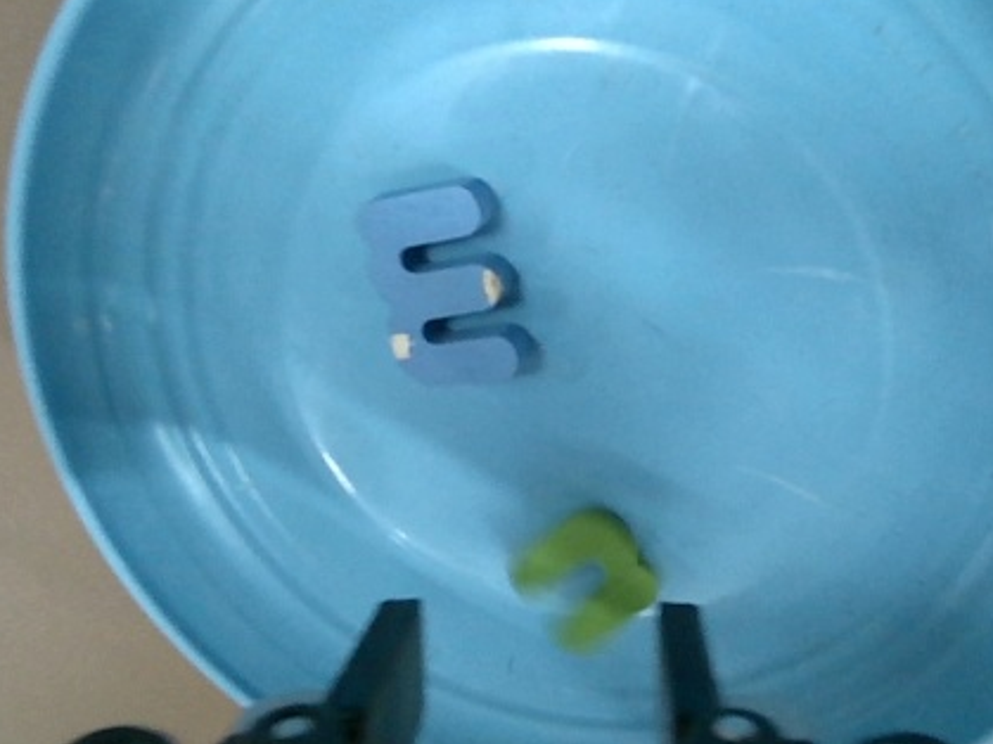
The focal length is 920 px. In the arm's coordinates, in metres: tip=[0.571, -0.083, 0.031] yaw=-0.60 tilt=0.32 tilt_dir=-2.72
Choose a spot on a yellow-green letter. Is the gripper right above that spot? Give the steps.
Yellow-green letter: pixel (619, 586)
Where the gripper would land: (567, 589)
Error right in the image ≈ 0.011 m
Error up in the image ≈ 0.005 m
Image right, in the arm's axes = (cos(yaw), sin(yaw)) = (cos(-0.60), sin(-0.60)) = (0.825, -0.565)
Image up, in the arm's axes = (-sin(yaw), cos(yaw)) = (0.565, 0.825)
Move = error right × image right + error up × image up = 0.011 × (0.825, -0.565) + 0.005 × (0.565, 0.825) = (0.012, -0.002) m
New position = tip + move = (0.571, -0.083) + (0.012, -0.002) = (0.583, -0.085) m
Length of the move = √(0.012² + (-0.002)²) = 0.012 m
Lined up (within 0.02 m)? 0.012 < 0.02, so yes
